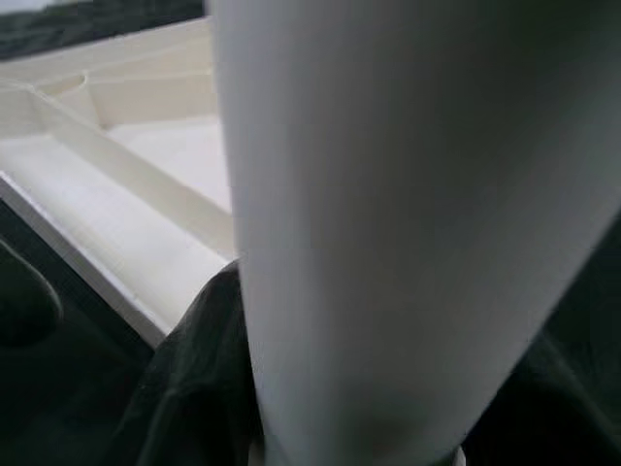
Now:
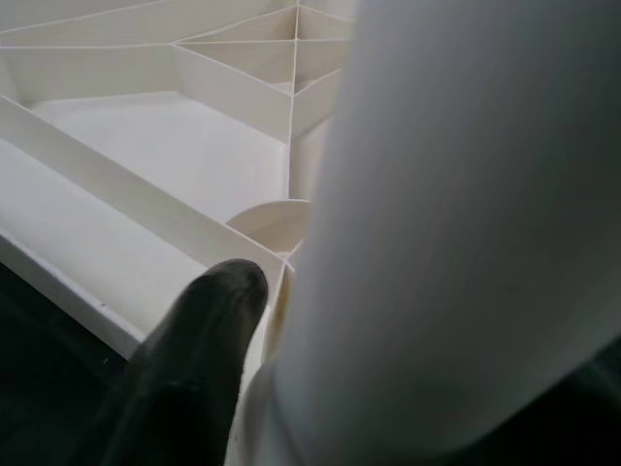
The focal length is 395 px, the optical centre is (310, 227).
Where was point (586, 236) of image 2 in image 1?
out of view
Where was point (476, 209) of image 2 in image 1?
out of view
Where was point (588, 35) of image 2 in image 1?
out of view
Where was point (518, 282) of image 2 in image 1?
out of view
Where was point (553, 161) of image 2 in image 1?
out of view
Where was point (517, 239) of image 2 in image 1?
out of view
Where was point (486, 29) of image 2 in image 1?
out of view
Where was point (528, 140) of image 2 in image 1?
out of view
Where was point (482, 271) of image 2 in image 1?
out of view
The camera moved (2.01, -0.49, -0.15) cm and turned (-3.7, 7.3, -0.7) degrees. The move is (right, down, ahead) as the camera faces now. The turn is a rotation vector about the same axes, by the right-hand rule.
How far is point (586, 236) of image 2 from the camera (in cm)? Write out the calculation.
Match in image 1: out of view, so can't triangulate
Estimated depth ≈ 6.4 cm
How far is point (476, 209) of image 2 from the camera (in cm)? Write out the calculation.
Match in image 1: out of view, so can't triangulate
Estimated depth ≈ 6.5 cm
